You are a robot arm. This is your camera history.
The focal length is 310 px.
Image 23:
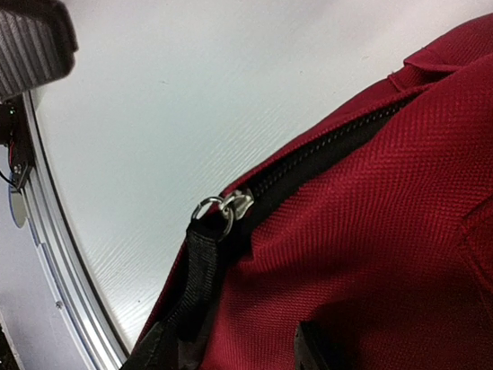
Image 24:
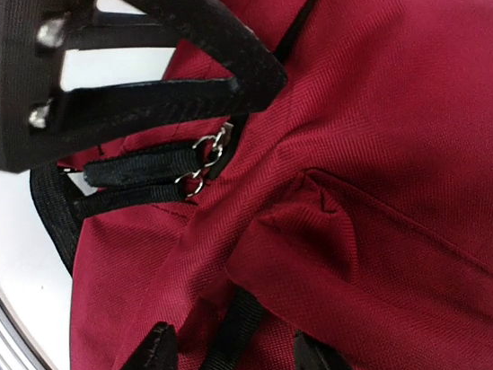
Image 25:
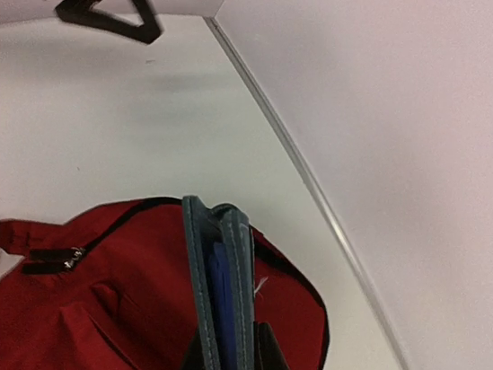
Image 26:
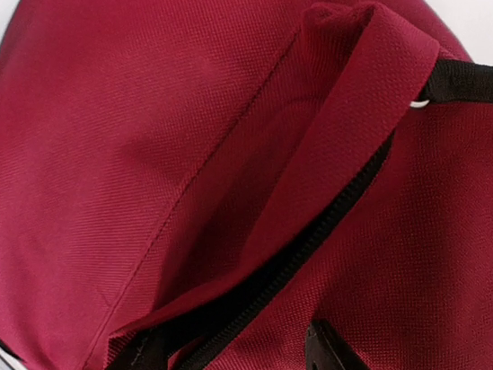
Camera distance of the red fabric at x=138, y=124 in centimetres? 10.9 cm
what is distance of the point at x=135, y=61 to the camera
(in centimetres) 10.5 cm
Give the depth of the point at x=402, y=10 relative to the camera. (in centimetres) 9.1 cm
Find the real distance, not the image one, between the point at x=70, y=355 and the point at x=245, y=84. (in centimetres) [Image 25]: 58.6 cm
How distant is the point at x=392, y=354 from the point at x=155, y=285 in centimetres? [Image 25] 50.3 cm
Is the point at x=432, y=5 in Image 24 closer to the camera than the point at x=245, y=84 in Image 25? Yes
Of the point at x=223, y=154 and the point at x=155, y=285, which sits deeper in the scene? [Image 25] The point at x=223, y=154
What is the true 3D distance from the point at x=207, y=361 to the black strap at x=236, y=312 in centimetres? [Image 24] 2.0 cm
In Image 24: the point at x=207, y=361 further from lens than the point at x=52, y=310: No
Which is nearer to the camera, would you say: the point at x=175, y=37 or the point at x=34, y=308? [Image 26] The point at x=175, y=37
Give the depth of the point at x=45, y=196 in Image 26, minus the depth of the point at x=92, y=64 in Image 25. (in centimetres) -34.0 cm
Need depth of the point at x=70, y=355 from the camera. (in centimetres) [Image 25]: 20.6 cm
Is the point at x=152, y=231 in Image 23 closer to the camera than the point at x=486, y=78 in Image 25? Yes
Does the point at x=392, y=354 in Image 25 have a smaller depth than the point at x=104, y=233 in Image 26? No
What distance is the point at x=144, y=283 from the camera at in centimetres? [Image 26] 11.6 cm
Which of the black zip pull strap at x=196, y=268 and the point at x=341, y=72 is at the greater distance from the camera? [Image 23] The point at x=341, y=72
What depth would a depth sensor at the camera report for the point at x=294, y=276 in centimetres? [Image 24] 8.2 cm
